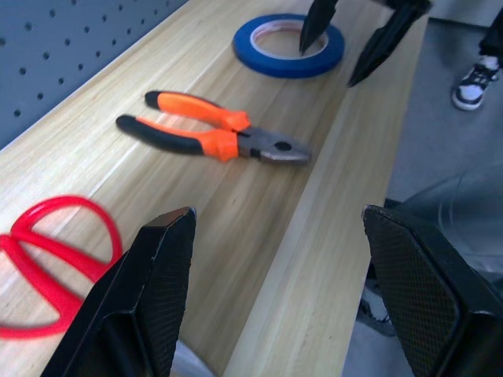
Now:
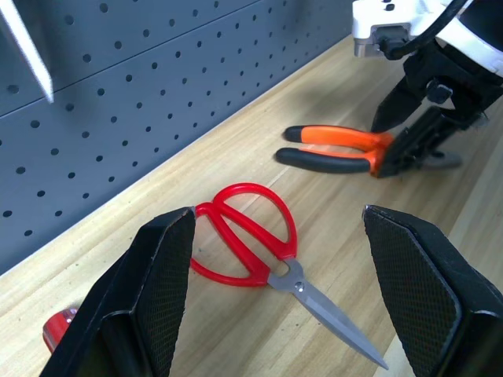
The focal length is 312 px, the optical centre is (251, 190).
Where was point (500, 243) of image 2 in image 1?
[343, 209]
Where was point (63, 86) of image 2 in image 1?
out of view
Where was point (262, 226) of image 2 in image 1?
[81, 249]
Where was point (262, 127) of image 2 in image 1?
[87, 120]
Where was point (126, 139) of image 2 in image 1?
out of view
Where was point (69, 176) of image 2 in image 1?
out of view
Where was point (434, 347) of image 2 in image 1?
on the gripper
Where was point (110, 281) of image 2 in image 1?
on the gripper
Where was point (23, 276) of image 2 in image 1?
out of view
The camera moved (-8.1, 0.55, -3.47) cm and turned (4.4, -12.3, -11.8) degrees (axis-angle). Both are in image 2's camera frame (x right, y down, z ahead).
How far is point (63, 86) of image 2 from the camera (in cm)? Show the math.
Match in image 1: out of view, so can't triangulate
Depth: about 21.0 cm
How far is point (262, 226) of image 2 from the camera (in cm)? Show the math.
Match in image 1: (81, 249)
Lens distortion: small
Corrected for the turn = (81, 249) rotated by (-4.4, 12.3, 11.8) degrees = (148, 241)
Parallax in x = 148 - 262 = -114 px
Pixels from centre = 148 - 251 = -103 px
Depth = (focal length * move right - pixels from centre * move ahead) / parallax = (312 * (-8.1) - (-103) * (-3.47)) / (-114) = (-2527.2 - 357.41) / (-114) = -2884.61 / (-114) = 25.3 cm
